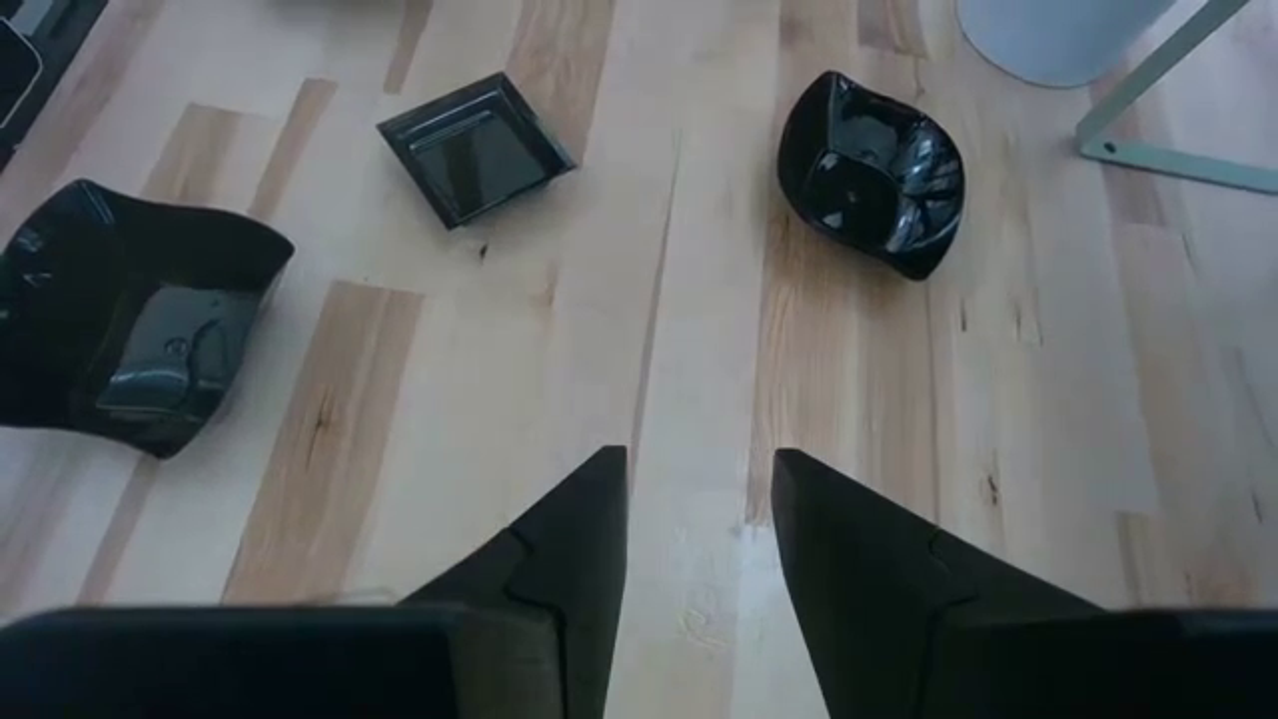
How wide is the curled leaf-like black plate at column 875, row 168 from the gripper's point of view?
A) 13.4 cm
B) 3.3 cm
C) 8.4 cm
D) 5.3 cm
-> C)
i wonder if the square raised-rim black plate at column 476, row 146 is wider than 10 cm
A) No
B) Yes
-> A)
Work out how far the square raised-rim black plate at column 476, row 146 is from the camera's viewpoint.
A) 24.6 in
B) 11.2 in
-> B)
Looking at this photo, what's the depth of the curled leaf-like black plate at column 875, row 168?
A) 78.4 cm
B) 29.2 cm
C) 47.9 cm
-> B)
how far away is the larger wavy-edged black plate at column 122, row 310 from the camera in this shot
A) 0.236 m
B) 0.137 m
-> A)
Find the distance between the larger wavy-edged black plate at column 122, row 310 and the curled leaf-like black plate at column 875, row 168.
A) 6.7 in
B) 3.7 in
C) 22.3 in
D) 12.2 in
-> D)
